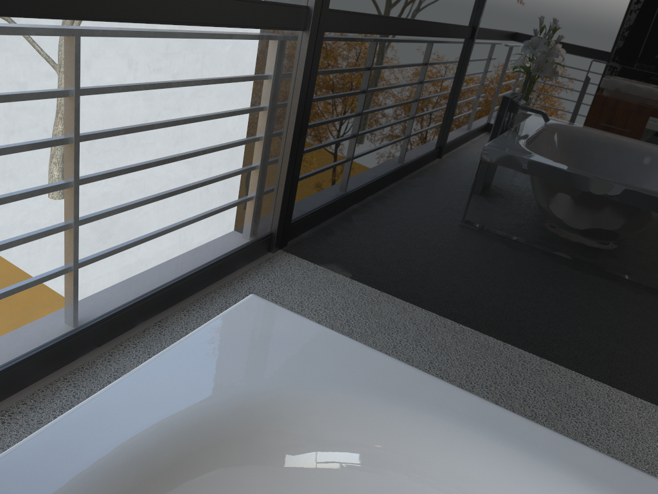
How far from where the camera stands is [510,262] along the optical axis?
222 centimetres

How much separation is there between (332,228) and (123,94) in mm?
1437

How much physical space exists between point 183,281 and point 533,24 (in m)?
1.53

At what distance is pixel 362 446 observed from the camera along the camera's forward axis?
3.32 feet

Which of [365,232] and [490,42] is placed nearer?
[490,42]

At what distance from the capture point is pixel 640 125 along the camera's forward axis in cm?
188

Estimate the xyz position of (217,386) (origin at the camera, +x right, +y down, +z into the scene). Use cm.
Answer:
(-20, 26, 101)

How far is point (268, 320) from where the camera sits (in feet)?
4.03

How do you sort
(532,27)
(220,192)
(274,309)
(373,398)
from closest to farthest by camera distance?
(373,398)
(274,309)
(532,27)
(220,192)

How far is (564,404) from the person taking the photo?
6.61 ft

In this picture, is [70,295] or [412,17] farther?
[70,295]

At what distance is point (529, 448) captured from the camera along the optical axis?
1016 millimetres

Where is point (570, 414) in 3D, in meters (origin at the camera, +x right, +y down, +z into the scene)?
(0.84, 0.60, 1.97)

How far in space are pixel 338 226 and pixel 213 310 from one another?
0.70 meters

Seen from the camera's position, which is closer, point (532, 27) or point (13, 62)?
point (532, 27)

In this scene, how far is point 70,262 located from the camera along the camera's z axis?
421 centimetres

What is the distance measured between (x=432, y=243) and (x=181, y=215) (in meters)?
1.83

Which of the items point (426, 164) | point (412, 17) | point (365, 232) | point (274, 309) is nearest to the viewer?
point (274, 309)

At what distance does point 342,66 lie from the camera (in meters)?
2.30

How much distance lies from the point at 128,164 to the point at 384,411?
2559 mm

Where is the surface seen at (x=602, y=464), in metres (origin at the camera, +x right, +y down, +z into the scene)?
(0.49, 0.40, 1.01)

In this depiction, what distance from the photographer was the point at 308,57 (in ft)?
7.61

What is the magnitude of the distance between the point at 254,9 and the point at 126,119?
1.46 metres
